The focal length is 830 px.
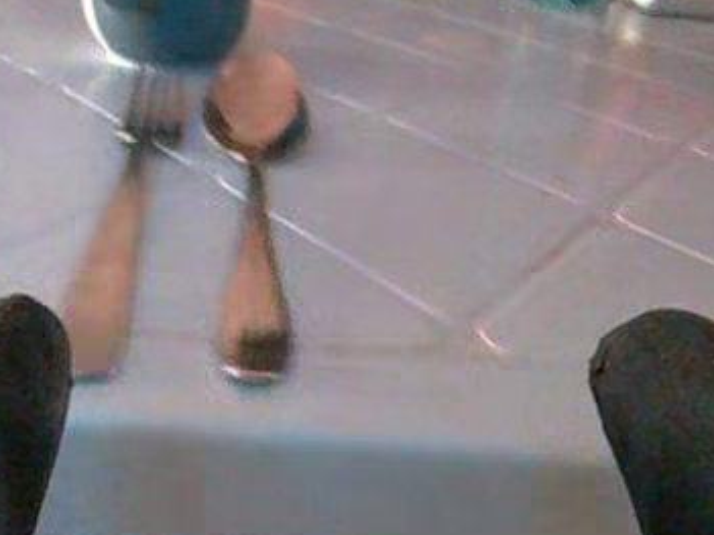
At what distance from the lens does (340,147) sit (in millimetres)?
301

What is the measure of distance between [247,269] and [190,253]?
1.7 centimetres

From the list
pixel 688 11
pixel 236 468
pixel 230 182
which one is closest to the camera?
pixel 236 468

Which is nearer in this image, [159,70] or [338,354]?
[338,354]

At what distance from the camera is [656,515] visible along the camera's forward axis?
0.090 metres

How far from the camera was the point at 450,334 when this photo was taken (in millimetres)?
199

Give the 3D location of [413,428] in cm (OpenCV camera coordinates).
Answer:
(1.1, 3.3, 16.6)

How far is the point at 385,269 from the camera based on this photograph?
0.223 metres

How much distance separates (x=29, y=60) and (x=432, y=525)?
0.941ft

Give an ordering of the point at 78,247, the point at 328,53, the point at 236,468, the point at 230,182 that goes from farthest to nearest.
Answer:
the point at 328,53, the point at 230,182, the point at 78,247, the point at 236,468

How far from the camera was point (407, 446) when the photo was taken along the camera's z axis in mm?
163

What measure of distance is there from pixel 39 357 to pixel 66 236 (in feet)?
0.449

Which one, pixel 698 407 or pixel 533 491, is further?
pixel 533 491

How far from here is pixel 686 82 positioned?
0.472 metres

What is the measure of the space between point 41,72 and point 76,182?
0.122m

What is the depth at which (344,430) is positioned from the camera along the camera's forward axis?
0.535 feet

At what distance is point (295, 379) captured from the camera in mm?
174

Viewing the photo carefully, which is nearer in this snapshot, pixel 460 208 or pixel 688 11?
pixel 460 208

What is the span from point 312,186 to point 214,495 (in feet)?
0.422

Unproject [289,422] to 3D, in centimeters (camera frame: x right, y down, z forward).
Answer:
(-1.4, 3.1, 16.2)

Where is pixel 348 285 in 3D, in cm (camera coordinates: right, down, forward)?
(-0.3, 0.5, 21.2)

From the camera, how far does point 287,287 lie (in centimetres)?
20.7

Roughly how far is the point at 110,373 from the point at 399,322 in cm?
7.2
